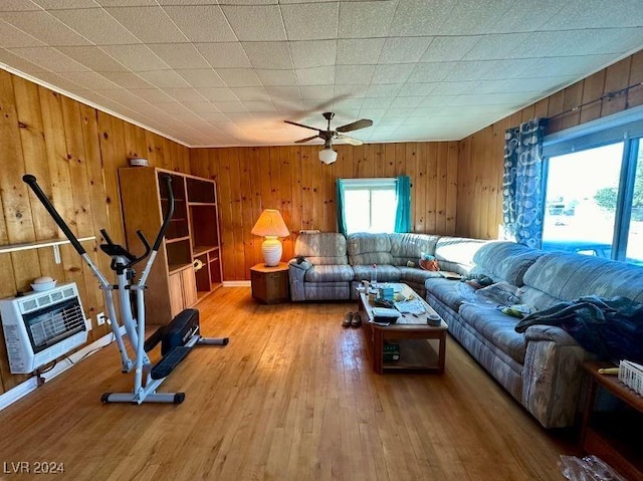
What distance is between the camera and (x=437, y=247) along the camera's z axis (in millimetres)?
4188

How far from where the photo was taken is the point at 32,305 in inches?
80.6

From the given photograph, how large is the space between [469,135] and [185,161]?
4.56 m

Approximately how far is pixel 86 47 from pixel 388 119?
291cm

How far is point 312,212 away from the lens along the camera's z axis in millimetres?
4832

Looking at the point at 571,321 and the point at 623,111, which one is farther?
the point at 623,111

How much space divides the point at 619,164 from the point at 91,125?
4.83 meters

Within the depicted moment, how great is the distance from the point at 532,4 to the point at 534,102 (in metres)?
1.92

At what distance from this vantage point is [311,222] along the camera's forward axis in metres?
4.86

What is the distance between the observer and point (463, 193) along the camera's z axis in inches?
179

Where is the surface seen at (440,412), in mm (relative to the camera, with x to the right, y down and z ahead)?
(797, 1150, 1868)

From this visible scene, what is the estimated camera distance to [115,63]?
2029 mm

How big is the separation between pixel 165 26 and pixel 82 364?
111 inches

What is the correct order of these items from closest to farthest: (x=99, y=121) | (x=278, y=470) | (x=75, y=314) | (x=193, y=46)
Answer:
(x=278, y=470)
(x=193, y=46)
(x=75, y=314)
(x=99, y=121)

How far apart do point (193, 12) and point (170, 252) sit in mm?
3329

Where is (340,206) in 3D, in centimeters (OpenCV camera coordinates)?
(31, -57, 469)

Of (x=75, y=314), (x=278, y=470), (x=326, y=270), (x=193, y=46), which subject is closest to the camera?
(x=278, y=470)

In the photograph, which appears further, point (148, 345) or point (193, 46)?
point (148, 345)

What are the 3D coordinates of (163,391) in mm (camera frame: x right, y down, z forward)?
(-1210, 1152, 2133)

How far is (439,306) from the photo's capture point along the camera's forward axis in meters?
3.18

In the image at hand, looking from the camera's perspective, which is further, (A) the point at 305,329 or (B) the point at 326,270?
(B) the point at 326,270

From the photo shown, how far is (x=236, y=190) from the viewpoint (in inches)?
188

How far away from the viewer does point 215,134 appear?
396 cm
